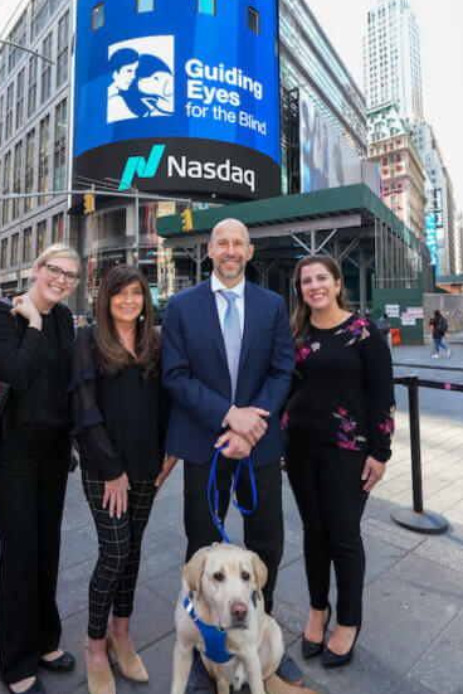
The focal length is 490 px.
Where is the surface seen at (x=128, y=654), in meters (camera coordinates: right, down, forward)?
(-0.56, 1.59, 2.77)

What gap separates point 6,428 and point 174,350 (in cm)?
92

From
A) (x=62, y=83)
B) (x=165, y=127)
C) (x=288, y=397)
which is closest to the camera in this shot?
(x=288, y=397)

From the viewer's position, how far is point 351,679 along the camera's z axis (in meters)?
2.79

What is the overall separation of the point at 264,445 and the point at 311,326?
0.75 metres

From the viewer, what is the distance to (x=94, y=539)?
4311 mm

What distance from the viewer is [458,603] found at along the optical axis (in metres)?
3.51

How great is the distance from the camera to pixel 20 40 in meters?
45.3

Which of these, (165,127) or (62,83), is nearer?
(165,127)

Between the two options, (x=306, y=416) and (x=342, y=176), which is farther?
(x=342, y=176)

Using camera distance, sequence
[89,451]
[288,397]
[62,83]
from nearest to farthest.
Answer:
[89,451]
[288,397]
[62,83]

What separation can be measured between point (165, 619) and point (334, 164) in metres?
39.7

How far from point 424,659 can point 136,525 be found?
1729 millimetres

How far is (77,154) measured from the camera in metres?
28.5

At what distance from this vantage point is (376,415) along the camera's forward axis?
2.78m

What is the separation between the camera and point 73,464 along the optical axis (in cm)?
287

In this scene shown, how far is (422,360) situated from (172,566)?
15.8 meters

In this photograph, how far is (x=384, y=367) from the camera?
2.80 meters

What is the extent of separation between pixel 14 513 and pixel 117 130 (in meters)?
28.4

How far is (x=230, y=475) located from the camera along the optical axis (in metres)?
2.67

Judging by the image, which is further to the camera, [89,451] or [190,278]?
[190,278]

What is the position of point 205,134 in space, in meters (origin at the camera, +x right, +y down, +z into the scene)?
(-1.59, -12.67, 27.08)

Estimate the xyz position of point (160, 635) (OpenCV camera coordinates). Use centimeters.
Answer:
(-44, 167, 310)
